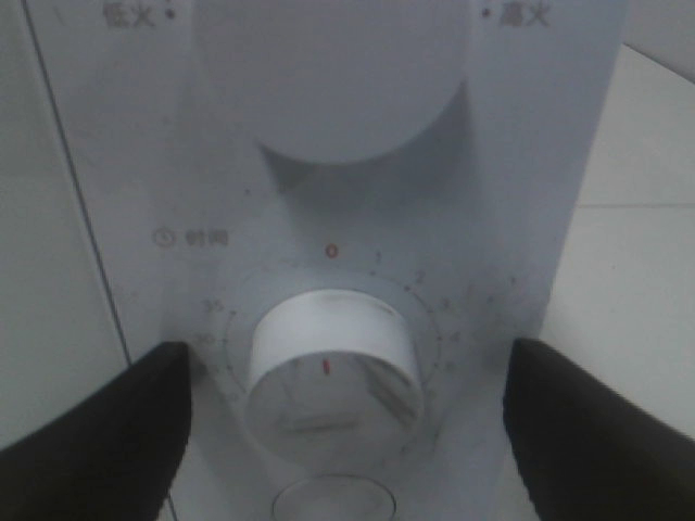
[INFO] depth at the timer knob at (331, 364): 10.4 centimeters
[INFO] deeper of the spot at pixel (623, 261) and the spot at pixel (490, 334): the spot at pixel (623, 261)
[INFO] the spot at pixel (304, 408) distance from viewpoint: 11.0 centimeters
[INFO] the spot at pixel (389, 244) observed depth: 10.9 centimeters
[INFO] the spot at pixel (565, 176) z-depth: 10.2 centimeters
